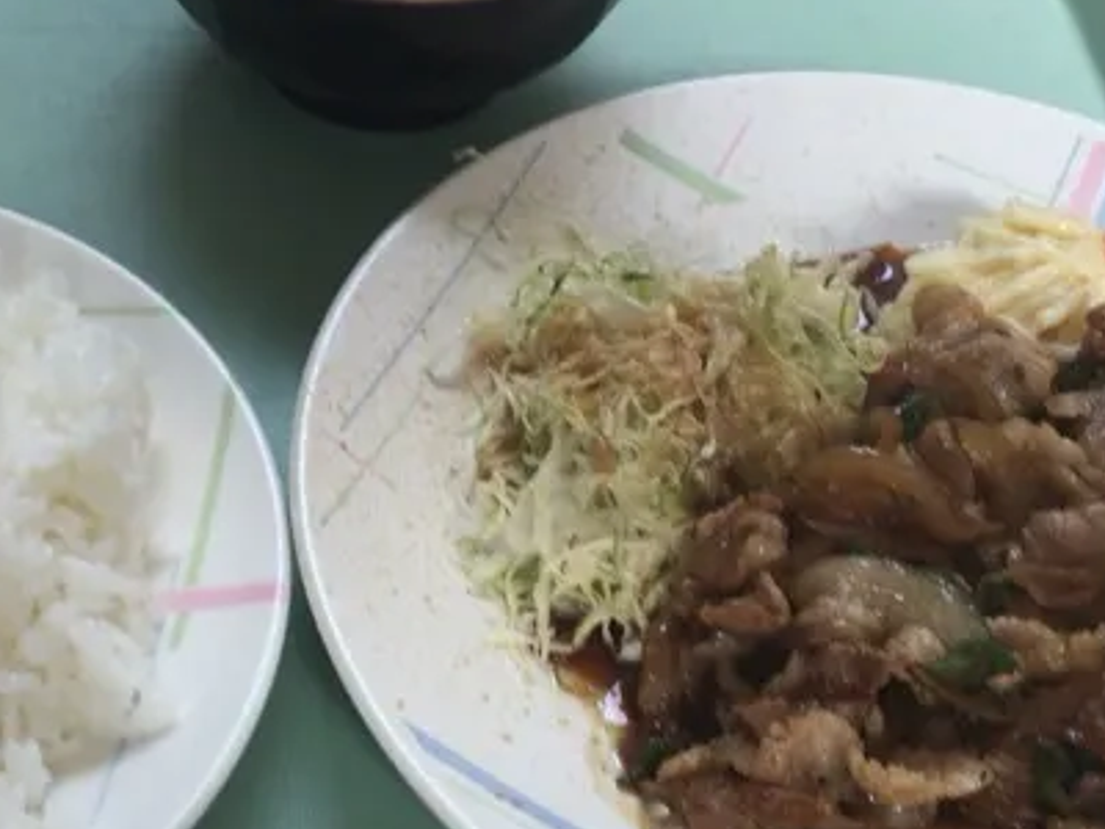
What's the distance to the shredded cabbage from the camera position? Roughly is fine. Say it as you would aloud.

forty-four centimetres

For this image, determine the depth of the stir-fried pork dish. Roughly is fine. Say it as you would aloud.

thirty-eight centimetres

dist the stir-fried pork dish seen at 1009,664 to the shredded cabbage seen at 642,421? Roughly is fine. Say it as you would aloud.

nine centimetres

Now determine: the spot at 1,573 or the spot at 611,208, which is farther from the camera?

the spot at 611,208

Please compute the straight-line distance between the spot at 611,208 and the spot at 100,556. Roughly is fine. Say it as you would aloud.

thirteen centimetres

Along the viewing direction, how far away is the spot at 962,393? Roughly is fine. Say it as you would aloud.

forty-one centimetres

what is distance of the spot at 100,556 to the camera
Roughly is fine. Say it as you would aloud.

forty-one centimetres

